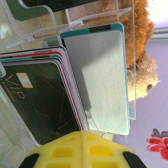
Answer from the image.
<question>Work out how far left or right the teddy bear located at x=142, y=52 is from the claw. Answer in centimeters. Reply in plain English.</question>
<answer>To line the gripper up with the teddy bear located at x=142, y=52, it needs to move 7.9 cm right.</answer>
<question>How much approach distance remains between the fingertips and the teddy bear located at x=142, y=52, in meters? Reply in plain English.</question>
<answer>Along the tool axis, the teddy bear located at x=142, y=52 sits beyond the tool tip by 0.103 m.</answer>
